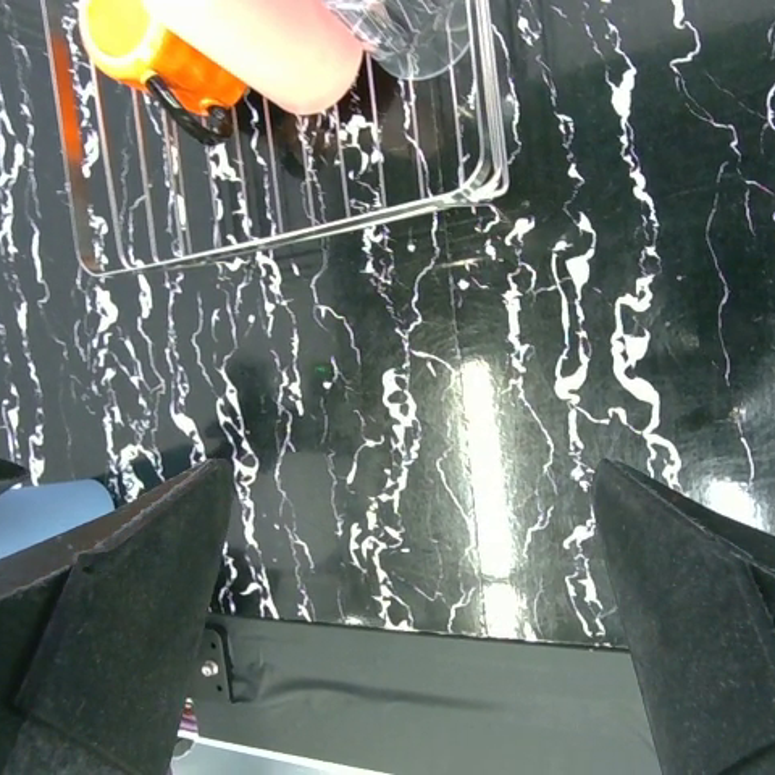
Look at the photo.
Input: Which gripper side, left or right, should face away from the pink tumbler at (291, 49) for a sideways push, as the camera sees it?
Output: Right.
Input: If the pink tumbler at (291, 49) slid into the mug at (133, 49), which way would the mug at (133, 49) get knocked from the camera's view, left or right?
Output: Left.
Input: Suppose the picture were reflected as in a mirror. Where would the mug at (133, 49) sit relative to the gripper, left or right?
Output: Right.
